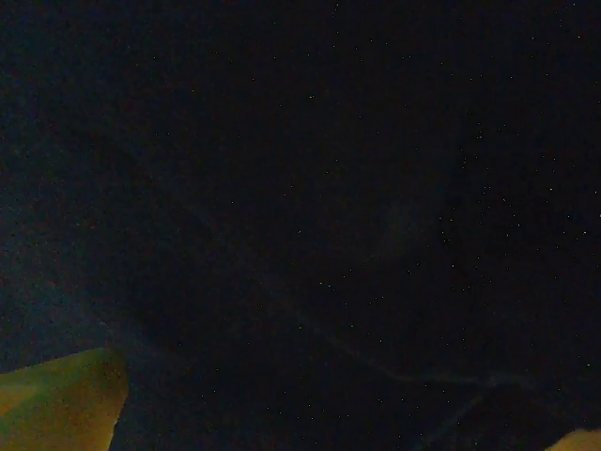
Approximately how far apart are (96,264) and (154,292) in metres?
0.022

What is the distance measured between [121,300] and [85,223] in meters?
0.026

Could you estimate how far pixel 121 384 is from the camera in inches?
3.66

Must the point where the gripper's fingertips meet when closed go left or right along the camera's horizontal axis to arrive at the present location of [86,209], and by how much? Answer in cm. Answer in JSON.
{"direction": "left", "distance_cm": 6.5}

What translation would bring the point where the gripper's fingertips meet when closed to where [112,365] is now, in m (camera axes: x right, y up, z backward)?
(-0.048, 0.002, 0.004)

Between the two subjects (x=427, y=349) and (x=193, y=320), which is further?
(x=193, y=320)

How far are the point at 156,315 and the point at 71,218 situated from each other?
1.53 inches

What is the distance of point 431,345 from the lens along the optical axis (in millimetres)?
83

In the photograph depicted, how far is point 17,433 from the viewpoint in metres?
0.061

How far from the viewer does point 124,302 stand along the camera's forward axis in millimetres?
114

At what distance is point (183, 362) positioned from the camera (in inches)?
4.47

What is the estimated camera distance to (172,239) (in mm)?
101

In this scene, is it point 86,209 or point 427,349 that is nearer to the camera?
point 427,349

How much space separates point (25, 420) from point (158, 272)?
1.89 inches

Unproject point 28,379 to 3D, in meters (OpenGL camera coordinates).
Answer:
(-0.056, -0.031, -0.075)

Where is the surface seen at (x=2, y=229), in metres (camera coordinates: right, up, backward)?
(-0.101, 0.000, -0.123)

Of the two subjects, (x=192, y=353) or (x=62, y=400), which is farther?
(x=192, y=353)

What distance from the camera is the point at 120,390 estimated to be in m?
0.092

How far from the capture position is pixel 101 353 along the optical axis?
0.086 metres

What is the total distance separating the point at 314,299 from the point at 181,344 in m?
0.048

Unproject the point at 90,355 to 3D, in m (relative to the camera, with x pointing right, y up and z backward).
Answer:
(-0.049, -0.029, -0.084)

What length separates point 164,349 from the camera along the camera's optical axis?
11.4cm

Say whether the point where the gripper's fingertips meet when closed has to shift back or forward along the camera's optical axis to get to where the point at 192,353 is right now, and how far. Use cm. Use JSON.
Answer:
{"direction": "forward", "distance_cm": 1.8}

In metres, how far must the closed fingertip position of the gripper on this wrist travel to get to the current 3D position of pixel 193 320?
0.037
